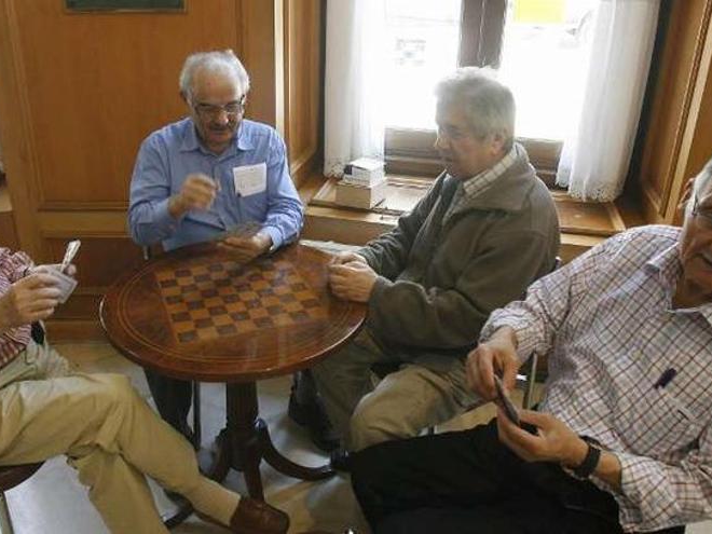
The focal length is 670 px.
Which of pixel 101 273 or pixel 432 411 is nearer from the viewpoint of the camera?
pixel 432 411

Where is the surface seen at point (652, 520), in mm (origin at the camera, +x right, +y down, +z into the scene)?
(543, 466, 1258)

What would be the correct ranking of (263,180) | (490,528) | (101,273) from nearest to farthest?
(490,528) → (263,180) → (101,273)

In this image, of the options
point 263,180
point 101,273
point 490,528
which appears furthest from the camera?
point 101,273

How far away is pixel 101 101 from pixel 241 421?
1388mm

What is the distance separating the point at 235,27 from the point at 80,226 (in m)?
1.03

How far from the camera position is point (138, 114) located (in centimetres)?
253

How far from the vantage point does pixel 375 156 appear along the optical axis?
3.01 meters

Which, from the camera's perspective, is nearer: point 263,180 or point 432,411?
point 432,411

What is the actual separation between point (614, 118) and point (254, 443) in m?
1.88

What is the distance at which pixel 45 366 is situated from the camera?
1.75 m

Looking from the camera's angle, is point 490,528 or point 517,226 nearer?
point 490,528

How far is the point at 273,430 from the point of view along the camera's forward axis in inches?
95.2

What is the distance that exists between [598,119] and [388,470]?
181 centimetres

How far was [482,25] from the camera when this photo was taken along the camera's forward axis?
2803 mm

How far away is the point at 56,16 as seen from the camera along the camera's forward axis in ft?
7.76

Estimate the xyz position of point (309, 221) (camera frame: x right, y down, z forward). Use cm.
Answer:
(-20, -19, 278)

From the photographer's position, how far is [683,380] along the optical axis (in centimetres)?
134

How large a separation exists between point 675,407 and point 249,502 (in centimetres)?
107

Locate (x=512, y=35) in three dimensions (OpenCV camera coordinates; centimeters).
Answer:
(65, -96, 280)

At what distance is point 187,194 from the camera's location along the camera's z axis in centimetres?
185

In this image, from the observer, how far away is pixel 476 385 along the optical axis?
1.50 meters

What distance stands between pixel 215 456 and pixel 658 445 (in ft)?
4.66
